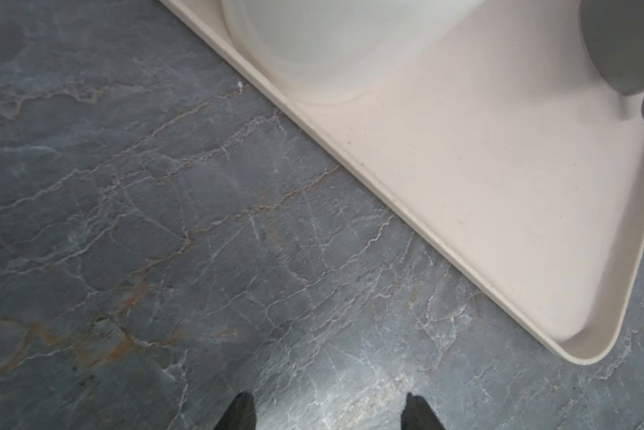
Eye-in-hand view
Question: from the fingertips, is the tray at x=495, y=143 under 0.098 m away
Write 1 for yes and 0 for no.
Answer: 0

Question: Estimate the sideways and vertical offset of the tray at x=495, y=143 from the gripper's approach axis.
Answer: 0.091 m right, 0.041 m up

